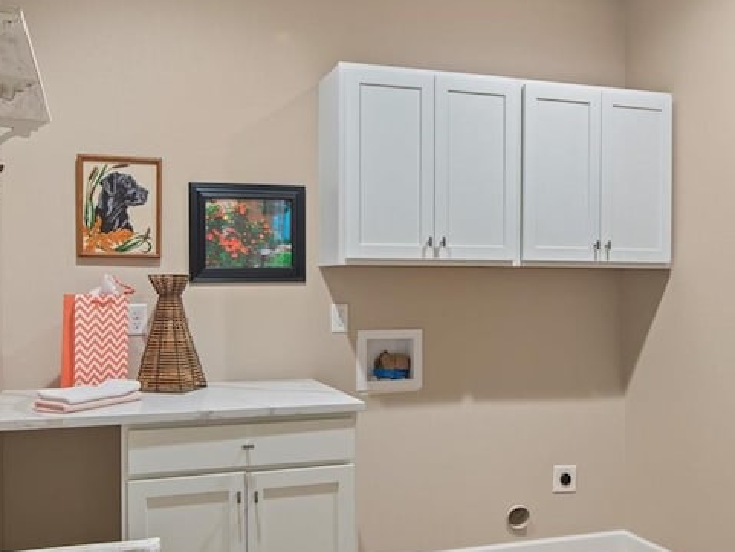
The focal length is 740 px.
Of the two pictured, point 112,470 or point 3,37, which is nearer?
point 3,37

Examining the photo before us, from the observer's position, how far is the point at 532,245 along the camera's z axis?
2.97m

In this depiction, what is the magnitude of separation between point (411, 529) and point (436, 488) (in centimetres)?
20

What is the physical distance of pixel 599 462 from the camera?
342cm

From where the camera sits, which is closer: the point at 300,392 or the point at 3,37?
the point at 3,37

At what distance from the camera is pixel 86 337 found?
2.46 m

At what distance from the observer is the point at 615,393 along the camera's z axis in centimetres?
346

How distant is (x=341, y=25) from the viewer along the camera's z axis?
9.98 feet

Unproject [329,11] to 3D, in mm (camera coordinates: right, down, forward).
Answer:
(-158, -1086, 3025)

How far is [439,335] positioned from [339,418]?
35.8 inches

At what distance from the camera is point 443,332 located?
125 inches

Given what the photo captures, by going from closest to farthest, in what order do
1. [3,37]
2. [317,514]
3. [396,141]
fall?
[3,37] < [317,514] < [396,141]

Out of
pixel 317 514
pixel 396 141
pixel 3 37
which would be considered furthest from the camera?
pixel 396 141

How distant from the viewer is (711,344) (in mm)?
2995

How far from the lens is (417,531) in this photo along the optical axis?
3130mm

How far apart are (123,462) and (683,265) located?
2.34 meters

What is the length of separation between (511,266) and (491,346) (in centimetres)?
42

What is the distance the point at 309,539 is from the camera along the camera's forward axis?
233 cm

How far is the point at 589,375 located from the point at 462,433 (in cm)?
68

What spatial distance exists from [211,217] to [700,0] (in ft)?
7.10

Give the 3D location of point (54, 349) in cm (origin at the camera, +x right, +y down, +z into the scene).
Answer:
(-114, 27, 266)

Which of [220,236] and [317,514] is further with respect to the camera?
[220,236]

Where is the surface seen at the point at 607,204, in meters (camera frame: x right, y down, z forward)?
(0.99, -0.30, 3.08)
